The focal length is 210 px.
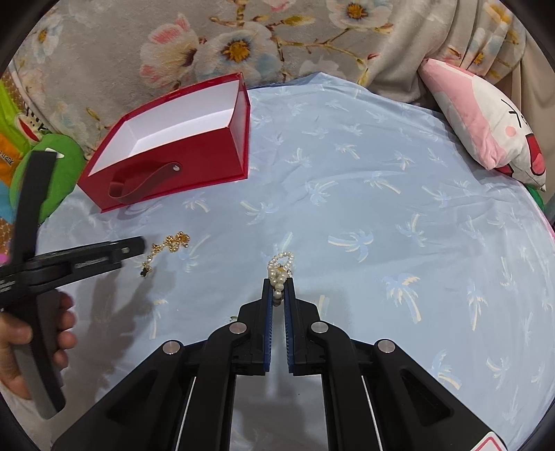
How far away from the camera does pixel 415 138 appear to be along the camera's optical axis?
353 mm

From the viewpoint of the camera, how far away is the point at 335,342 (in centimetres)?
7.0

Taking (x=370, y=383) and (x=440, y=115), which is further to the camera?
(x=440, y=115)

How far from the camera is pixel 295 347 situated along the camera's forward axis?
0.072 metres

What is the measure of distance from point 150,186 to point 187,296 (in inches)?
7.23

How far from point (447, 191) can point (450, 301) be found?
18.8 centimetres

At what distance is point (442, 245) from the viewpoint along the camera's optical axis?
20.4cm

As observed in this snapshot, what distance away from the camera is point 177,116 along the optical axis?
1.404 ft

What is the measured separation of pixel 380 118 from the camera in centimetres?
39.9

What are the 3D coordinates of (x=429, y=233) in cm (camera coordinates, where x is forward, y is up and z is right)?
(21.7, 0.0, 18.5)

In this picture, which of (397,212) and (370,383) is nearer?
(370,383)

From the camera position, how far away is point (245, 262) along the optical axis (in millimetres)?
226

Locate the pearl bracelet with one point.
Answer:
(279,269)

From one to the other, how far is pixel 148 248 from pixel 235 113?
225 millimetres

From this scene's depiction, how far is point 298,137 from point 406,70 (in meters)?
0.384

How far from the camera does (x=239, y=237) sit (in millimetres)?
249

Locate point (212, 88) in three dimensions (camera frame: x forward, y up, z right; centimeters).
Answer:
(38.3, 32.2, -14.8)

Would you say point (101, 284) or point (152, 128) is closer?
point (101, 284)
